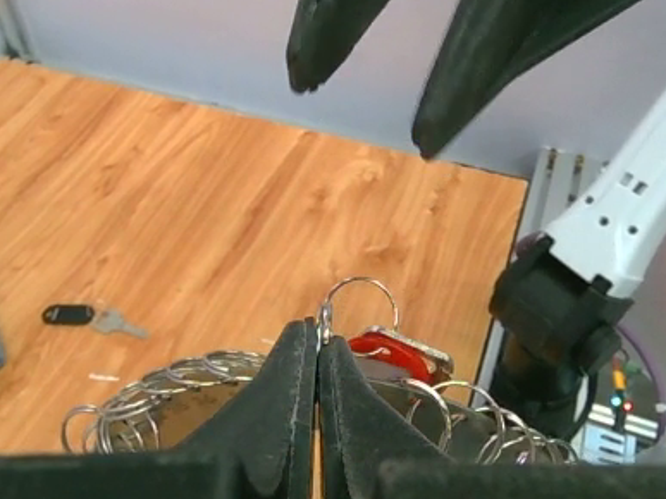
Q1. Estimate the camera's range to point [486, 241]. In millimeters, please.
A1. It's about 678mm away.

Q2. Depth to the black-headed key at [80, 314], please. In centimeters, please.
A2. Close to 60.4cm.

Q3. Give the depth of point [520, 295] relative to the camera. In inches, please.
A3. I'd say 18.3in.

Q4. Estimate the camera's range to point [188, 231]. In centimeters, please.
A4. About 68.2cm from the camera.

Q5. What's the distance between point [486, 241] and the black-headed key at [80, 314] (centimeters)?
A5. ~39.6cm

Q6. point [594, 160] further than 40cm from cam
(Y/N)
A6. Y

